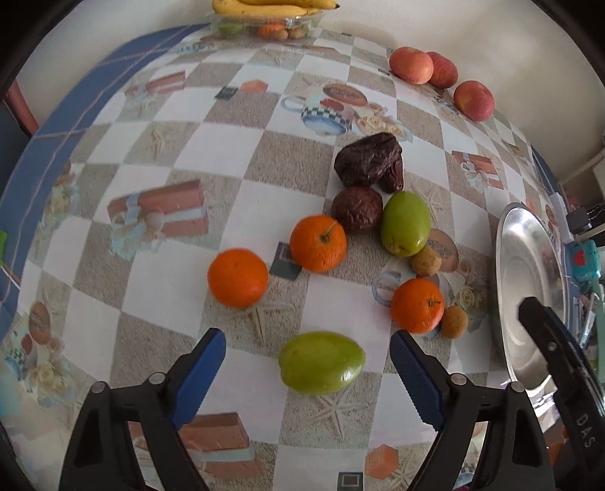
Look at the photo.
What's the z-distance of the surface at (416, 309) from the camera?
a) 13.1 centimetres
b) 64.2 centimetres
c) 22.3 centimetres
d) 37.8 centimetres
a
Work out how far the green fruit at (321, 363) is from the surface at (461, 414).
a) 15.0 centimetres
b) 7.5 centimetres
b
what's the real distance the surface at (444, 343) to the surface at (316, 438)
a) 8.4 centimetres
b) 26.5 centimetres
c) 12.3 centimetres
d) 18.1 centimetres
c
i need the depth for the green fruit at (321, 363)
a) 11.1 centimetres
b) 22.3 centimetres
a
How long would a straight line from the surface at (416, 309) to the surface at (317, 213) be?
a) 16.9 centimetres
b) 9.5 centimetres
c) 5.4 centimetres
b
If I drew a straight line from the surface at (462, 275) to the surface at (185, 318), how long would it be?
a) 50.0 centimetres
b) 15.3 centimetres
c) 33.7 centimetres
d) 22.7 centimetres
d
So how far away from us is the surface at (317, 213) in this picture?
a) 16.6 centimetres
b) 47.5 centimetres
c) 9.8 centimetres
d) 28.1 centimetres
a
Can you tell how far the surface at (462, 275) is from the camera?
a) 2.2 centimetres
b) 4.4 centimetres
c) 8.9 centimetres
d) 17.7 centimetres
d
